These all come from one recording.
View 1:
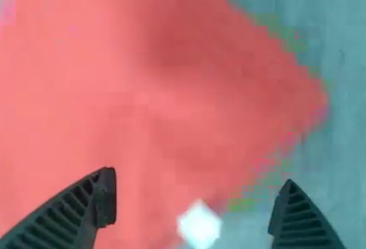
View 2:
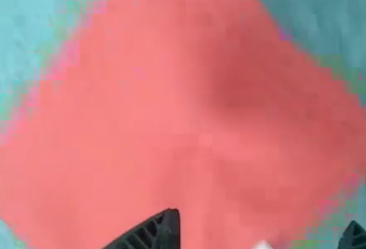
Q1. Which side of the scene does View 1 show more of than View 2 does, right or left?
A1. right

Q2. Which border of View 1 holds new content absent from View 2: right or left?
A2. right

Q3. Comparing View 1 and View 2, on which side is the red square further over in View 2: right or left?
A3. right

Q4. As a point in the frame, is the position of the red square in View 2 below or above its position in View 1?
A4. below

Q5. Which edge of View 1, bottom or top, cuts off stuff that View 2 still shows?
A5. top

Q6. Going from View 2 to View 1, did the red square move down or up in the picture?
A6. up

